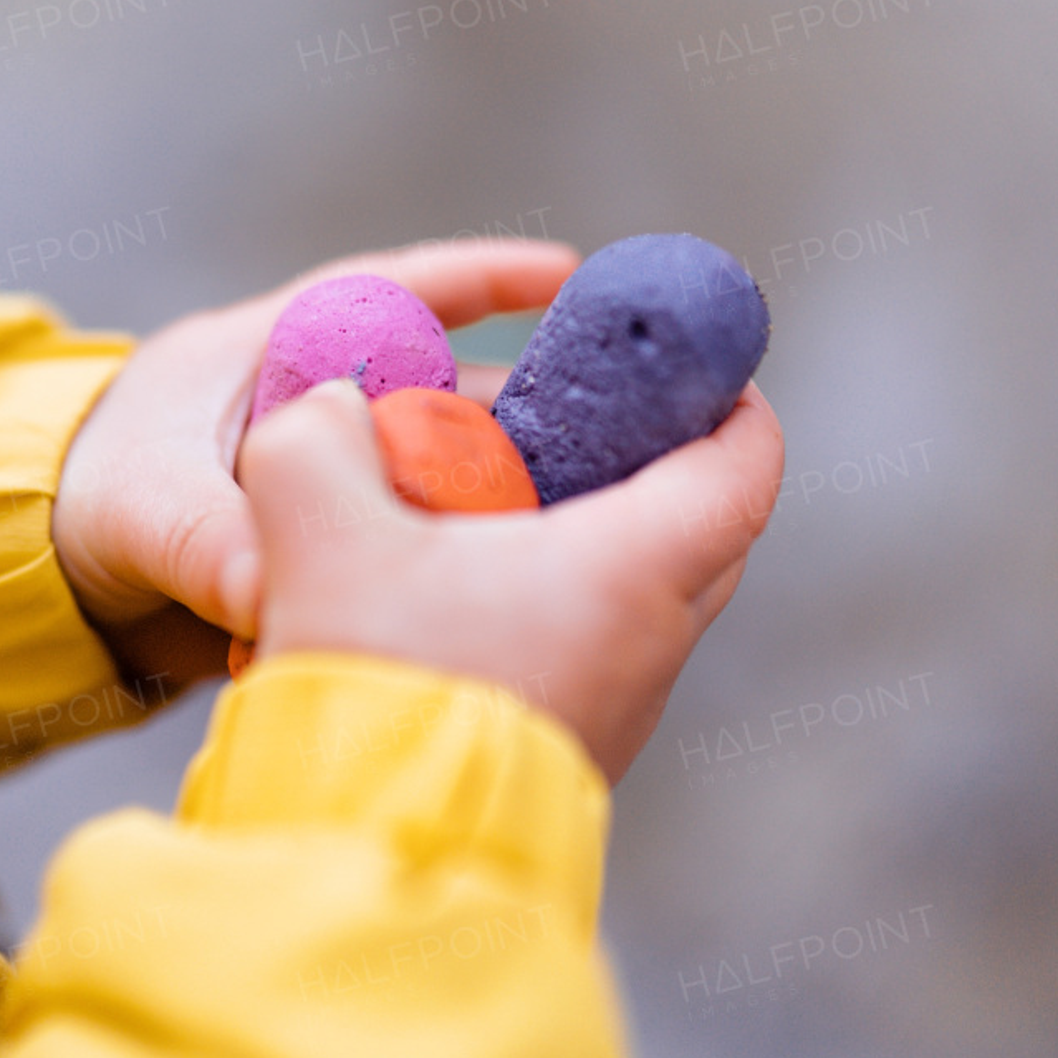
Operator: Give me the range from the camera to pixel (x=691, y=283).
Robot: 0.240 m
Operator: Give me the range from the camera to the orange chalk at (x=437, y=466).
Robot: 0.244 m
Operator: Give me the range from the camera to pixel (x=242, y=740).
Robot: 0.205 m
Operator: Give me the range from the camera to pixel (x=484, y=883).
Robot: 0.191 m
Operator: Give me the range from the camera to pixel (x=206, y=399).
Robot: 0.300 m
